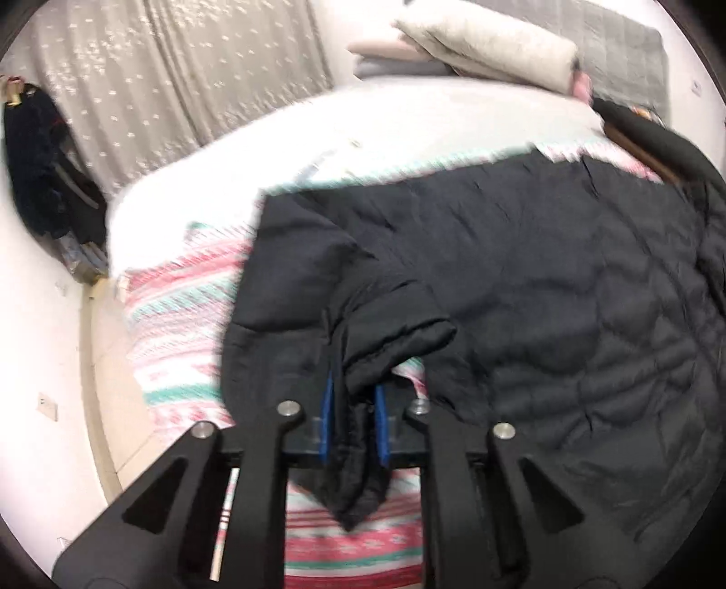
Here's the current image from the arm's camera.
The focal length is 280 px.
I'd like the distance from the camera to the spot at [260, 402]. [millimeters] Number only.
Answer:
148
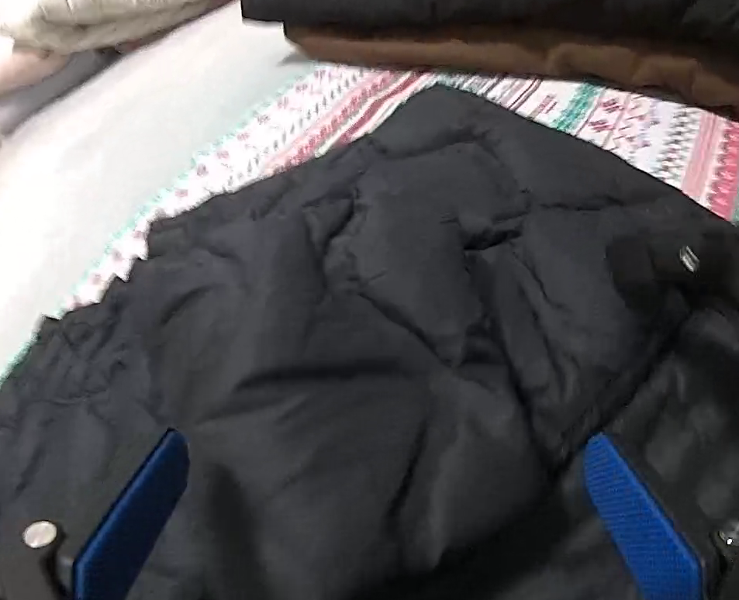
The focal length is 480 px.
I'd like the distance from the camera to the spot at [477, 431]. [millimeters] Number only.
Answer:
161
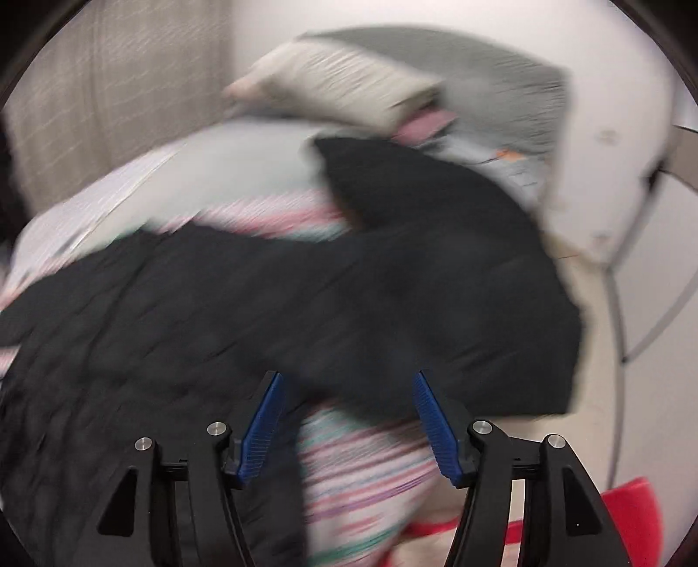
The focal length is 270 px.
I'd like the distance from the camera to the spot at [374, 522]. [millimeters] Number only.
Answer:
192
